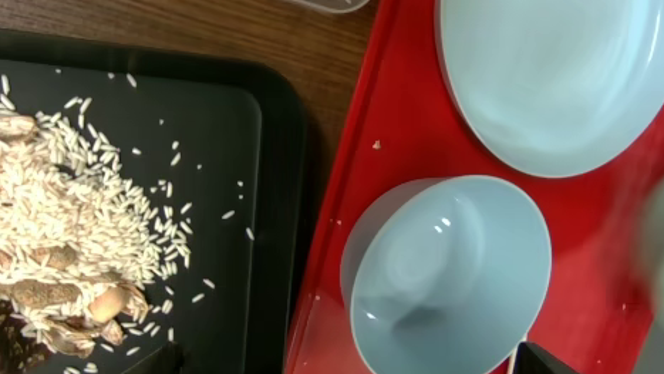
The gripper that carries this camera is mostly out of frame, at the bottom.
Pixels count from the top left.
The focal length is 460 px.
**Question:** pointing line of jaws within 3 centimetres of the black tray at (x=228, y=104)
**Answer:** no

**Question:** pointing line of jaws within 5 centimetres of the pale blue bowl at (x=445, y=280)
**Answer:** no

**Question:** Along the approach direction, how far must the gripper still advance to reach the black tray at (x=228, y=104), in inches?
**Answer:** About 5.5 inches.

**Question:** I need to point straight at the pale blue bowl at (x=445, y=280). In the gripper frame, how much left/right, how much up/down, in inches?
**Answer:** Go 2.2 inches to the right and 3.7 inches down.

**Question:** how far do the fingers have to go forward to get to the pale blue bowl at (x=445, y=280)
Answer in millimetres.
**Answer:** Close to 162 millimetres.

